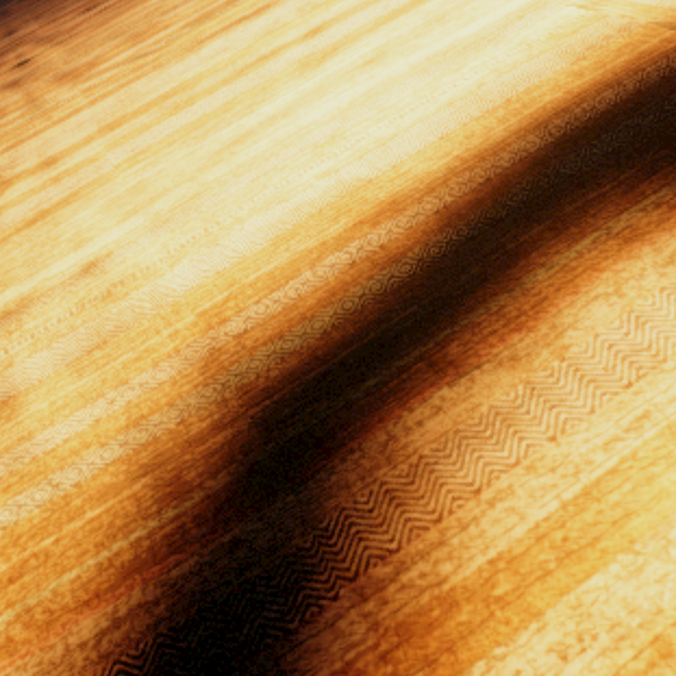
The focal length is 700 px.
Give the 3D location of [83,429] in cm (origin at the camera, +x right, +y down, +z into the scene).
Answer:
(-41, 14, 114)

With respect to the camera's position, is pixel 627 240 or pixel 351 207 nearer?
pixel 627 240

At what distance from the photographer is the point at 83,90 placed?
2227 mm

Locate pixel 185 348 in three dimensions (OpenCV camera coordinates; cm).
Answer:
(-26, 1, 119)

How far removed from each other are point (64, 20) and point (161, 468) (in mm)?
2787

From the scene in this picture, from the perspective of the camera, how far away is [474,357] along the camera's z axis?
1.00 meters

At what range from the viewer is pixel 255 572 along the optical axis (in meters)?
0.90

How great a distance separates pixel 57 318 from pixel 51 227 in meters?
0.38

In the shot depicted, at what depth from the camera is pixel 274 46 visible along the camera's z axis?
1934 mm

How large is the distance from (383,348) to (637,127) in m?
0.61

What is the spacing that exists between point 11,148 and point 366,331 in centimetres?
157

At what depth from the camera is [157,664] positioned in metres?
0.86

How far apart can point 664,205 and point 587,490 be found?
0.48 metres

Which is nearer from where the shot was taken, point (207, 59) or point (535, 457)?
point (535, 457)

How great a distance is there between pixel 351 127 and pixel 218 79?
2.05ft

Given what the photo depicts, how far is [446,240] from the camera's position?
46.1 inches

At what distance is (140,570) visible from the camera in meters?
0.95

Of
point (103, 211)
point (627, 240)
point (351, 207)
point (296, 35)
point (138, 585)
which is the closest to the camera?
point (138, 585)

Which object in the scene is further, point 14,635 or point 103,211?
point 103,211

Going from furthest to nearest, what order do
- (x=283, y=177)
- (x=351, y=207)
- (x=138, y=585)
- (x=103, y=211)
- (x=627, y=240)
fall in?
(x=103, y=211), (x=283, y=177), (x=351, y=207), (x=627, y=240), (x=138, y=585)

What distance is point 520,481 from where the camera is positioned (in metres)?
0.88

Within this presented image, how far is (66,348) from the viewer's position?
129 cm

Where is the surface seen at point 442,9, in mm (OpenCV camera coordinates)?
(280, -874, 1748)
